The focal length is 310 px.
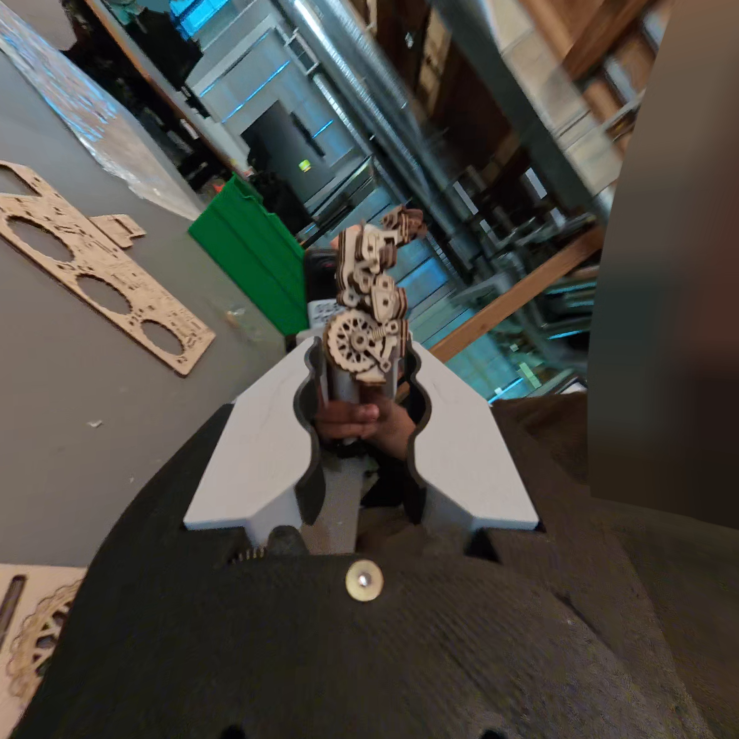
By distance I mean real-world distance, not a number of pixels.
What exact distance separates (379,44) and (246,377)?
5.756 meters

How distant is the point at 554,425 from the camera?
29.3cm

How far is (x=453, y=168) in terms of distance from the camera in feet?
14.093

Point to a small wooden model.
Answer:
(368, 304)

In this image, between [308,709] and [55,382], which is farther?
[55,382]

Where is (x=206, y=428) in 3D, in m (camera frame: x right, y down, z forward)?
(-0.044, 0.016, 0.084)

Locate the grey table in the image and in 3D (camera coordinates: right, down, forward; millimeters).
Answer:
(80, 440), at (-126, 31, 135)

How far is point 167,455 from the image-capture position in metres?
0.167

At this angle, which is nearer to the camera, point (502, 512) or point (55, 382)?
point (502, 512)

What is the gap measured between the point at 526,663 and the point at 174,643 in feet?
0.160

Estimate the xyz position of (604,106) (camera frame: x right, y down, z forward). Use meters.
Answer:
(1.864, -2.094, 2.464)

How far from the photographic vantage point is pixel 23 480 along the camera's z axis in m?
0.110

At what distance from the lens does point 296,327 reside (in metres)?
0.498

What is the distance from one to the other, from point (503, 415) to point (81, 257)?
0.897 ft

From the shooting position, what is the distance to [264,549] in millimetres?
66

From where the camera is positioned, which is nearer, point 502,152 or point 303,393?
point 303,393

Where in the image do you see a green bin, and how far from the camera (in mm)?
(248,256), 449 mm

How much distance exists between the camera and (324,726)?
0.037 m

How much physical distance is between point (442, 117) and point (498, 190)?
129.5 cm

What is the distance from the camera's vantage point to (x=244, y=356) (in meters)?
0.328
